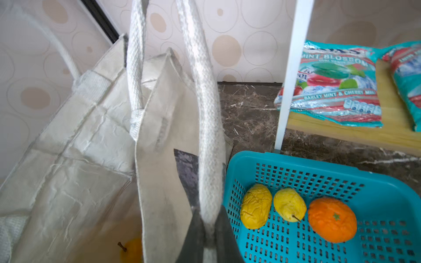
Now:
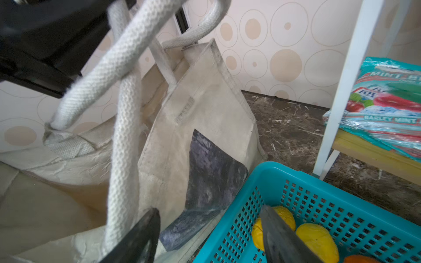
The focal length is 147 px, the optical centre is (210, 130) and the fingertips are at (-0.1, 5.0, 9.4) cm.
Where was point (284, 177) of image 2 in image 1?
[255, 161]
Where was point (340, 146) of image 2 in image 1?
[292, 125]
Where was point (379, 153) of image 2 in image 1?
[318, 124]
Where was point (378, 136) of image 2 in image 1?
[316, 111]
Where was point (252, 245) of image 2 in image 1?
[243, 227]
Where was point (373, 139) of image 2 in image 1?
[313, 114]
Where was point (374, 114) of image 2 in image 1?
[310, 94]
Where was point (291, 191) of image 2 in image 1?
[262, 170]
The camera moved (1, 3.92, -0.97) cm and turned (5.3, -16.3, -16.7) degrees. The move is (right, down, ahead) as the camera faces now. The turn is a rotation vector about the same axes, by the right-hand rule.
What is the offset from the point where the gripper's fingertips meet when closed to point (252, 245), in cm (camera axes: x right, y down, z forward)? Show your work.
Match in image 1: (243, 227)
Lens distortion: small
Corrected for the turn = (243, 227) rotated by (-5.3, 16.3, 16.7) degrees = (257, 271)
Shift in y = 271 - 245 = 26 px
Pixels from centre = 271 - 130 = 141 px
Depth = (focal length · move down - pixels from centre · move ahead) / shift = (147 · 3.92 - 141 · (-0.97)) / 26 = (576.24 - (-136.77)) / 26 = 713.01 / 26 = 27.4 cm
Right of the camera ≈ 7.8 cm
Down from the camera ≈ 20.1 cm
Offset = (right, down, depth) - fingertips = (7.8, 20.1, 27.4) - (-0.1, 5.0, 9.4) = (7.9, 15.1, 18.0) cm
Between the fingers? no
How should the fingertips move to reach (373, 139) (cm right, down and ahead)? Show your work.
Match in image 1: (313, 114)
Lens distortion: small
Corrected for the turn = (313, 114) rotated by (-5.3, 16.3, 16.7) degrees = (392, 172)
Shift in y = 172 - 139 = 33 px
Pixels from centre = 172 - 130 = 42 px
Depth = (focal length · move down - pixels from centre · move ahead) / shift = (147 · 3.92 - 42 · (-0.97)) / 33 = (576.24 - (-40.74)) / 33 = 616.98 / 33 = 18.7 cm
Right of the camera = (x - centre x) · depth / focal length = (373 - 210) · 18.7 / 147 = 20.7 cm
Down from the camera = (y - centre y) · depth / focal length = (139 - 130) · 18.7 / 147 = 1.1 cm
Offset = (right, down, depth) - fingertips = (20.7, 1.1, 18.7) - (-0.1, 5.0, 9.4) = (20.8, -3.9, 9.3) cm
Between the fingers? no
